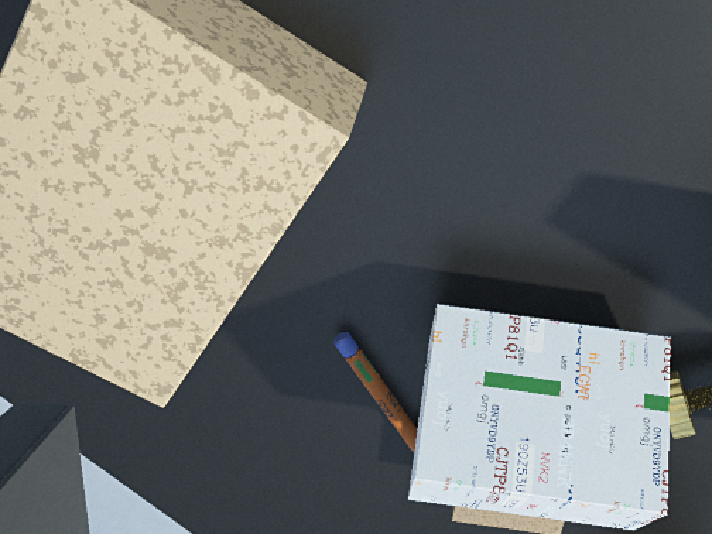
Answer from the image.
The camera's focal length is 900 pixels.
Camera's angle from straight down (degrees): 35°
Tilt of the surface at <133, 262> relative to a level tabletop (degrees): 0°
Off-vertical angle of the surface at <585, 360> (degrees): 32°
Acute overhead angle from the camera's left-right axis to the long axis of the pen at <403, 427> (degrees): 59°
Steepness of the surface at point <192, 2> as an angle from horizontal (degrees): 90°
